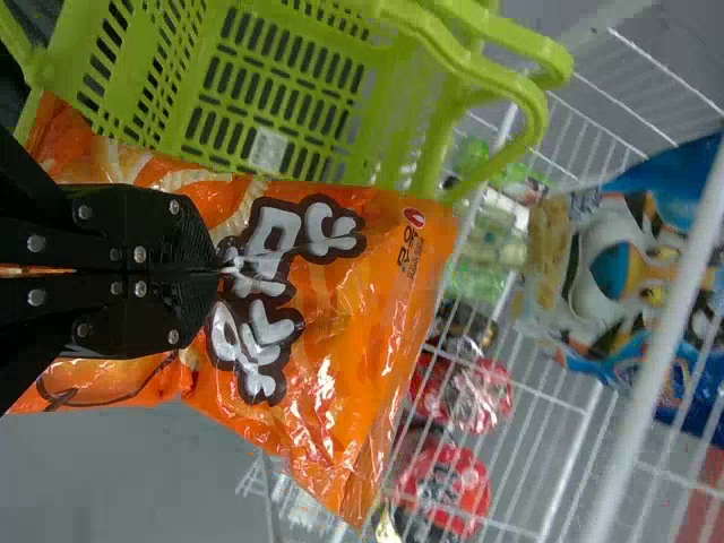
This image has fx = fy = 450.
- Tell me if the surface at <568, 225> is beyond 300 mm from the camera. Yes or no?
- Yes.
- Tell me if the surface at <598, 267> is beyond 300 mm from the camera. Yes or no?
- Yes.
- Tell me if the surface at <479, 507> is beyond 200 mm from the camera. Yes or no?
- Yes.
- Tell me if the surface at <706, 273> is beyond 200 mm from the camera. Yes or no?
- Yes.
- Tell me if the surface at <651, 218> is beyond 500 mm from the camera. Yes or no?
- No.
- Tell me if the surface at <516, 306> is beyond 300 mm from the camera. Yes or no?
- Yes.
